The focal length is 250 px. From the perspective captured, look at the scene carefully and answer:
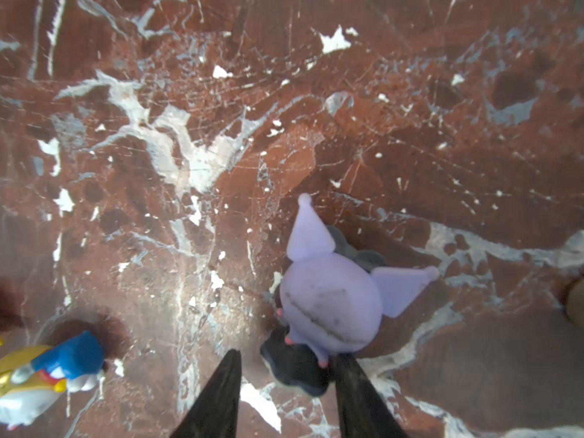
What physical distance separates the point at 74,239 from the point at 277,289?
10.2cm

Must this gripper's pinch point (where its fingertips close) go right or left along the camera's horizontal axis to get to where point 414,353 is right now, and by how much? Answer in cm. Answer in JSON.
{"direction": "right", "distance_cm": 5.9}

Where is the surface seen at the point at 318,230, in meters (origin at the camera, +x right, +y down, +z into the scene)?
(0.010, 0.004, 0.090)

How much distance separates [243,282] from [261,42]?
0.325 ft

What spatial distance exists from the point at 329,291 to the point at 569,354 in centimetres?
11.5

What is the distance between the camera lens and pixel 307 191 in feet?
0.36

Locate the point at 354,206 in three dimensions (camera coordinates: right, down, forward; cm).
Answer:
(2.7, -0.5, 10.9)

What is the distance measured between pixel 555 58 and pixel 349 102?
0.08 meters

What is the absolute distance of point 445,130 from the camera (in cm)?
10.4

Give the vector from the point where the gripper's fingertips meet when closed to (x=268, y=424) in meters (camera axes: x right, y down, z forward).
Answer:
(-0.008, 0.043, 0.025)

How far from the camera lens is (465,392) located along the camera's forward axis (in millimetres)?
113

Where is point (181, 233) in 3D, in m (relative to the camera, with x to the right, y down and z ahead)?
(-0.052, 0.006, 0.114)

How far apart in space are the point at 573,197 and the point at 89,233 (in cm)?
21.4

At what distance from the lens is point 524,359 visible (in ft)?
0.36

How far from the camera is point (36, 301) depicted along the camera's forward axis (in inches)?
4.79

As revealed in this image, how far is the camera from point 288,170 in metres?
0.11

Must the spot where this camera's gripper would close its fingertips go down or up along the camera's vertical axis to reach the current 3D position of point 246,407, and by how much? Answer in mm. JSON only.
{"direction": "down", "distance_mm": 35}

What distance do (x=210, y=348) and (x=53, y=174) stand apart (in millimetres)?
109

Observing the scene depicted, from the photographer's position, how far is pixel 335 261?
0.282ft

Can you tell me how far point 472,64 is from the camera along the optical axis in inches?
4.01

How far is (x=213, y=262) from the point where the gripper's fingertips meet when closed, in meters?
0.05

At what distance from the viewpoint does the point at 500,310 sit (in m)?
0.11
